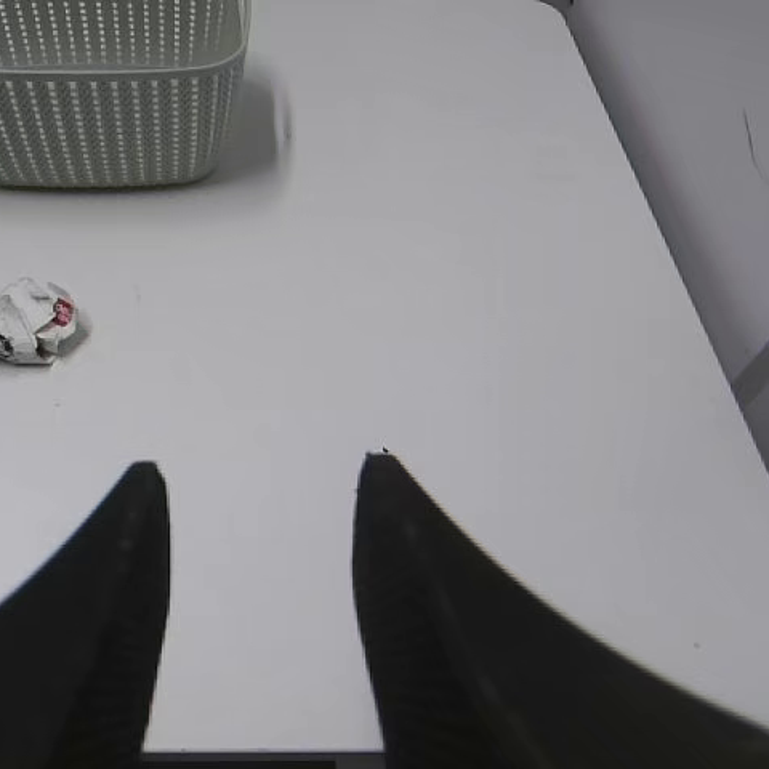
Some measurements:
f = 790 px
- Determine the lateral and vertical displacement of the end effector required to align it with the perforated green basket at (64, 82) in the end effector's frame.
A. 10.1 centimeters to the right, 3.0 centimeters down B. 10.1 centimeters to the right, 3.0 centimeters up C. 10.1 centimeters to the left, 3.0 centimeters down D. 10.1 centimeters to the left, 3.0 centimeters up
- D.
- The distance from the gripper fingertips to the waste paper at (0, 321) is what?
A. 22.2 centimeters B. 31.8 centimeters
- B.
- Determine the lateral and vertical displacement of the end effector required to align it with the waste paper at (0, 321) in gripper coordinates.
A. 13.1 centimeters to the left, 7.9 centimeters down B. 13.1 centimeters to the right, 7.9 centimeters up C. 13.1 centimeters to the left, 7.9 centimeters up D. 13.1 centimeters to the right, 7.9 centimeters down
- A.
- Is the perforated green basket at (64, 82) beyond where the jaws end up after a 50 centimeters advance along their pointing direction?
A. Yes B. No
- B.
